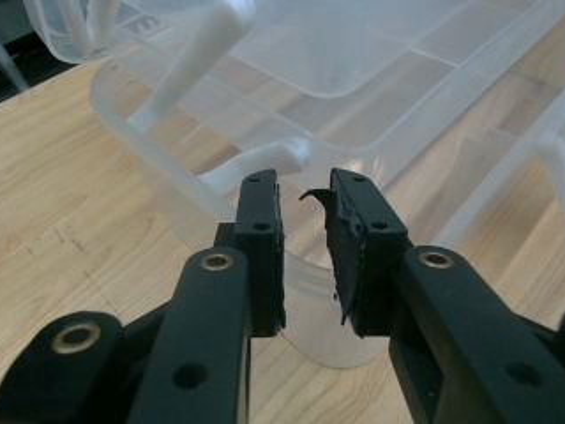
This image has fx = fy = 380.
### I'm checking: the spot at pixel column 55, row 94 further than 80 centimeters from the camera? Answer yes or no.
No

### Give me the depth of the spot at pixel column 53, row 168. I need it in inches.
Approx. 12 inches

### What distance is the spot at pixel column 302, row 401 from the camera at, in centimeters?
Approx. 19 centimeters

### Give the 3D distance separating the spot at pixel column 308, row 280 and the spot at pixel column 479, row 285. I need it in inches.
Approx. 2 inches

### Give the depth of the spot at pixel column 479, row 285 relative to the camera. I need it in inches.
Approx. 3 inches

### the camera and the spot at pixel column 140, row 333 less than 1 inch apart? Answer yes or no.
No

